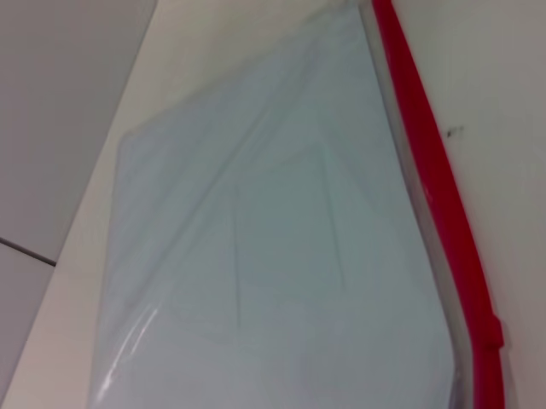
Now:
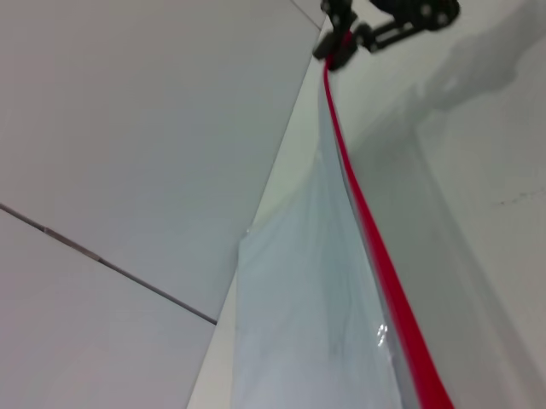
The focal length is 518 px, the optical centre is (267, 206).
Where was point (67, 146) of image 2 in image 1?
out of view
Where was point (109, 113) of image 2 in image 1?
out of view
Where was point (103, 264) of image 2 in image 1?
out of view
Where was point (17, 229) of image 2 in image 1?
out of view
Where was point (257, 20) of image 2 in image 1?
out of view
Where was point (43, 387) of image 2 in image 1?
out of view
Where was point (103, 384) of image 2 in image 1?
out of view
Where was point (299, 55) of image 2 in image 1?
out of view
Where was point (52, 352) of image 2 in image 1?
out of view
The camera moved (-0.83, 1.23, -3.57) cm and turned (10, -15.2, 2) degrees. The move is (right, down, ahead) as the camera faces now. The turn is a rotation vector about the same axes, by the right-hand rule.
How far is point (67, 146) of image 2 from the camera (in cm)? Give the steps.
Same point in image 1: out of view, so can't triangulate
Estimated depth ~ 37.5 cm
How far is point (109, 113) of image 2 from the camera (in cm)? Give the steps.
Same point in image 1: out of view, so can't triangulate
Estimated depth ~ 39.8 cm
